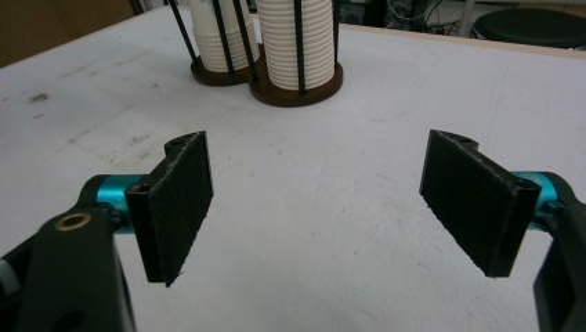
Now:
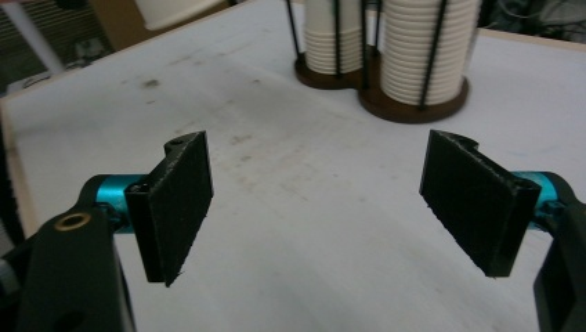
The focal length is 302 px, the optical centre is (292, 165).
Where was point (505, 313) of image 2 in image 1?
[361, 240]
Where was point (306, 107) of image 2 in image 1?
[203, 103]
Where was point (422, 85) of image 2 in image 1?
[297, 71]
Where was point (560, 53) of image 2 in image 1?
[412, 41]
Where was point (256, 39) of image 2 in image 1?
[156, 46]
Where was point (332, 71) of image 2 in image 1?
[225, 69]
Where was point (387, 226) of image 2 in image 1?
[272, 192]
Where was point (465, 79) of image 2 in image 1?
[336, 65]
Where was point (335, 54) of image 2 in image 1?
[224, 53]
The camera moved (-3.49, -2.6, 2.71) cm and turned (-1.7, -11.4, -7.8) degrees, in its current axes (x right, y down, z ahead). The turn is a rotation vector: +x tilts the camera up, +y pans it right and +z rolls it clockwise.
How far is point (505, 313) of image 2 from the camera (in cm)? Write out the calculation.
In image 1: (361, 240)
Lens distortion: small
With the camera's turn undone = (361, 240) rotated by (1.7, 11.4, 7.8) degrees = (416, 248)
Shift in x = 416 − 505 = -89 px
Pixels from centre = 416 − 292 = 124 px
Depth = (focal length × move right − pixels from centre × move ahead) ÷ shift = (302 × (-3.49) − 124 × 2.71) ÷ (-89) = (-1053.98 − 336.04) ÷ (-89) = -1390.02 ÷ (-89) = 15.6 cm
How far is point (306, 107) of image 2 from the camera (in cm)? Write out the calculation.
In image 1: (203, 103)
Lens distortion: small
With the camera's turn undone = (203, 103) rotated by (1.7, 11.4, 7.8) degrees = (274, 89)
Shift in x = 274 − 306 = -32 px
Pixels from centre = 274 − 292 = -18 px
Depth = (focal length × move right − pixels from centre × move ahead) ÷ shift = (302 × (-3.49) − (-18) × 2.71) ÷ (-32) = (-1053.98 − (-48.78)) ÷ (-32) = -1005.2 ÷ (-32) = 31.4 cm
